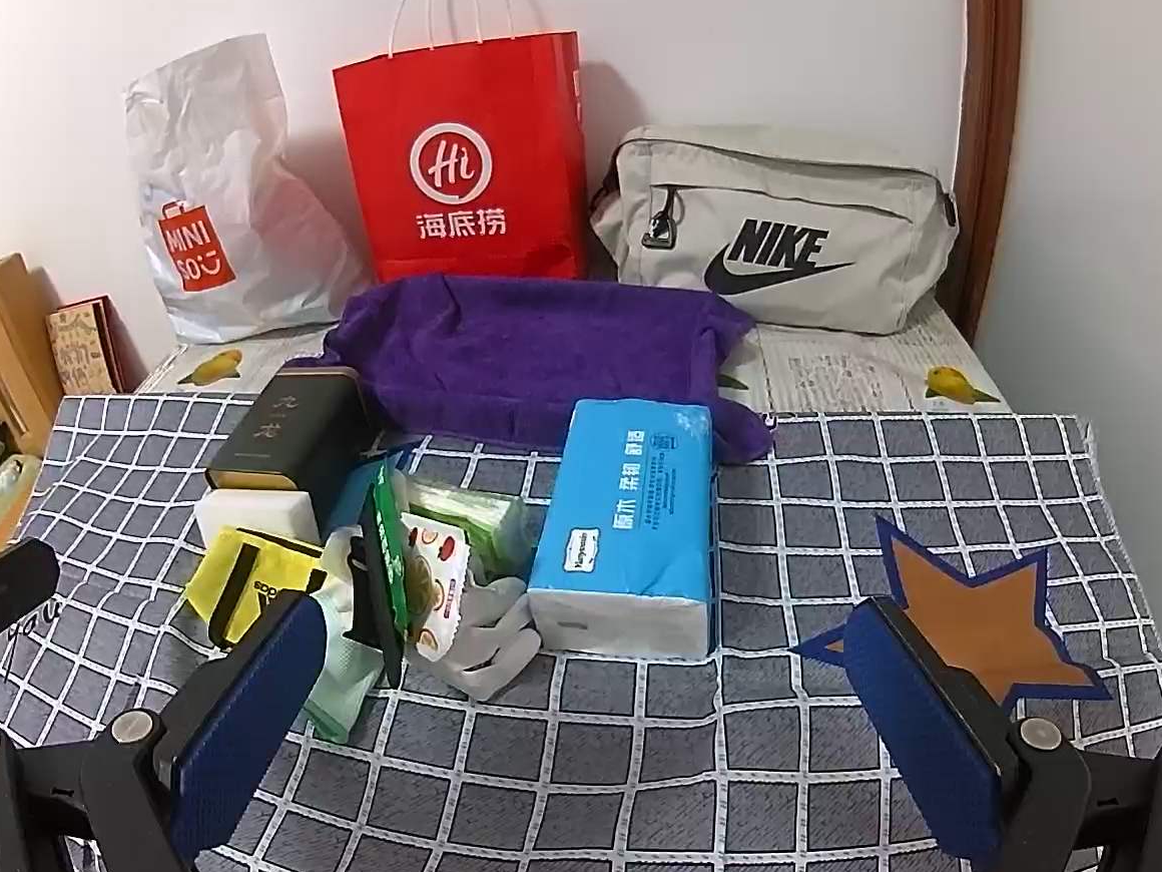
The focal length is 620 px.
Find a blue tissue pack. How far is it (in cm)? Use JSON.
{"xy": [618, 581], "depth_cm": 28.7}
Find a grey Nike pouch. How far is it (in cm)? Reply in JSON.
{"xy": [807, 229], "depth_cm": 53.2}
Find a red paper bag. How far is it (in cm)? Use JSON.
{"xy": [468, 161], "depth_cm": 55.7}
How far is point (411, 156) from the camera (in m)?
0.559
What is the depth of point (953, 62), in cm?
55.9
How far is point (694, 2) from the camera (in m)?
0.556
